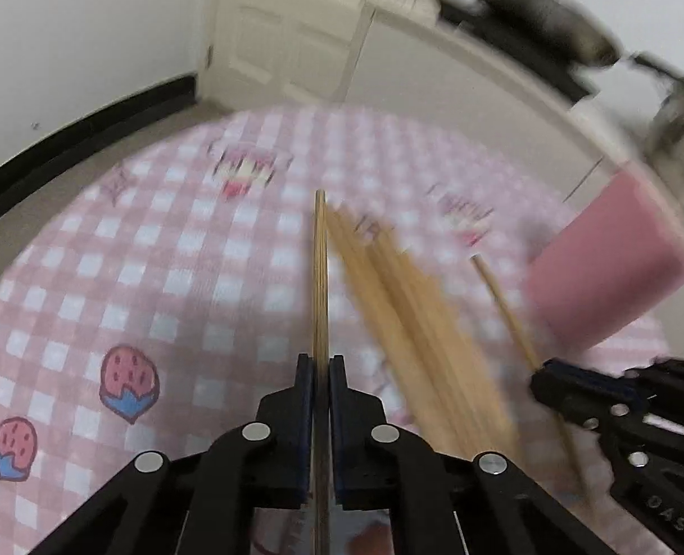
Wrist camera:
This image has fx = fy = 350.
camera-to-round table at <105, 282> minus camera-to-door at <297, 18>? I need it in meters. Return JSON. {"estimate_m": -0.797}
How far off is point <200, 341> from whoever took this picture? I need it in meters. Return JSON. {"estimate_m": 0.135}
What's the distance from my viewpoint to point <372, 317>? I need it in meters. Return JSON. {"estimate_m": 0.165}
